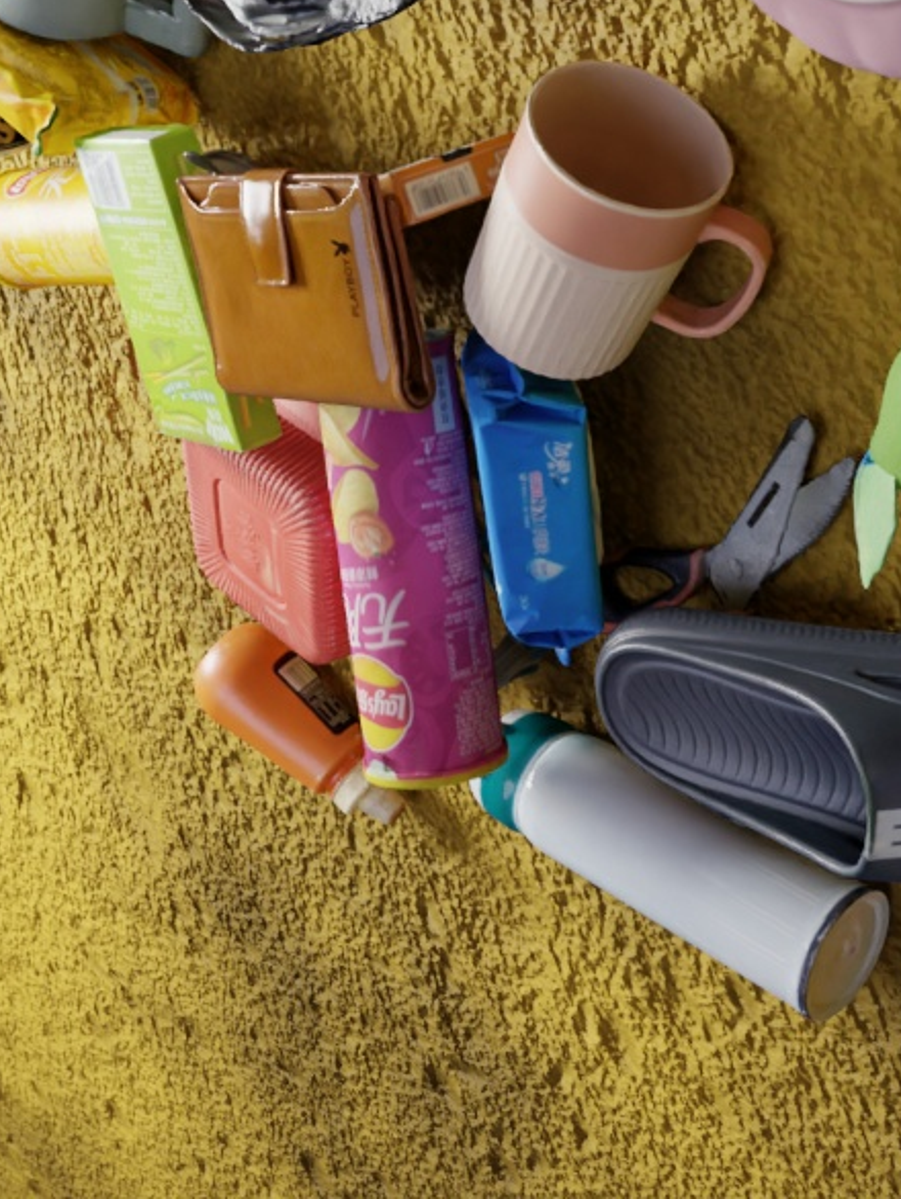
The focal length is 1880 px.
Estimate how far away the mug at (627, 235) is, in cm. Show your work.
Edges: (591, 60), (591, 380)
True size across the line of sight ~ 12.9 cm
Apparent size = 380 - 60 = 320 px
Depth = focal length * true size / apparent size = 1880 * 12.9 / 320 = 75.8 cm
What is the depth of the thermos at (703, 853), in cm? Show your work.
Edges: (473, 781), (861, 989)
True size across the line of sight ~ 21.6 cm
Apparent size = sqrt((861 - 473)**2 + (989 - 781)**2) = 440 px
Depth = focal length * true size / apparent size = 1880 * 21.6 / 440 = 92.3 cm
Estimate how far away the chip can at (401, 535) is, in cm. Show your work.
Edges: (433, 335), (491, 772)
True size across the line of sight ~ 21.0 cm
Apparent size = sqrt((491 - 433)**2 + (772 - 335)**2) = 441 px
Depth = focal length * true size / apparent size = 1880 * 21.0 / 441 = 89.5 cm
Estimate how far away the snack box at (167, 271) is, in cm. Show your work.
Edges: (129, 128), (225, 449)
True size across the line of sight ~ 16.2 cm
Apparent size = sqrt((225 - 129)**2 + (449 - 128)**2) = 335 px
Depth = focal length * true size / apparent size = 1880 * 16.2 / 335 = 90.9 cm
